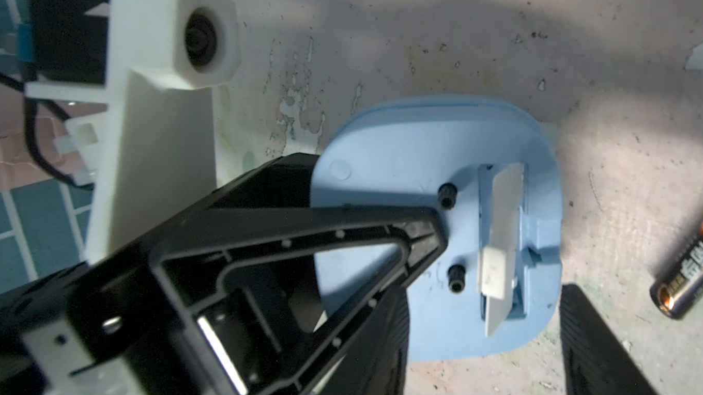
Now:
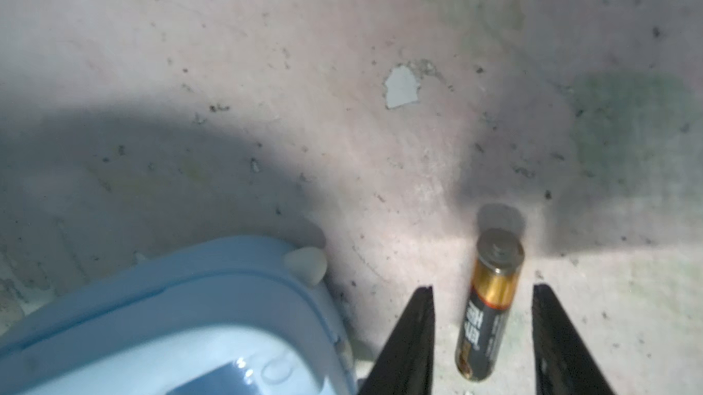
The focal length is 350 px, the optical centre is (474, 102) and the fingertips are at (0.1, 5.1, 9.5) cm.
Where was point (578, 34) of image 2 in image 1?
out of view
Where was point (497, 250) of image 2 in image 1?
out of view
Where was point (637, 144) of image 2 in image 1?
out of view
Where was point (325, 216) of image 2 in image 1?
[579, 140]
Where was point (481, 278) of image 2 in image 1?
out of view
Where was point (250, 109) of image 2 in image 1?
[564, 41]
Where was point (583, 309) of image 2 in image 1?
out of view
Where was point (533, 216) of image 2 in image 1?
out of view
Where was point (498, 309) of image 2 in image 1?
out of view
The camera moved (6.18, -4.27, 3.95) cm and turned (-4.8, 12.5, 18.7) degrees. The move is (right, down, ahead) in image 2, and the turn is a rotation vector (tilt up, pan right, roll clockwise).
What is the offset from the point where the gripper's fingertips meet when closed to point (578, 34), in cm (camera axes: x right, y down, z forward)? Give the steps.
Same point in image 1: out of view, so can't triangulate
Depth ≈ 8.0 cm
Right of the camera ≈ 2.4 cm
Down from the camera ≈ -1.4 cm
From the fingertips = (right, down, depth) - fingertips = (2.4, -1.4, 8.0) - (0.1, 5.1, 9.5) = (2.3, -6.5, -1.5) cm
Between the fingers? no
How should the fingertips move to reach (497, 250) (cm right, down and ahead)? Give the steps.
Same point in image 1: out of view, so can't triangulate
Depth ≈ 9.9 cm
Right of the camera ≈ 0.6 cm
Down from the camera ≈ 3.9 cm
From the fingertips = (right, down, depth) - fingertips = (0.6, 3.9, 9.9) - (0.1, 5.1, 9.5) = (0.5, -1.2, 0.4) cm
Between the fingers? maybe
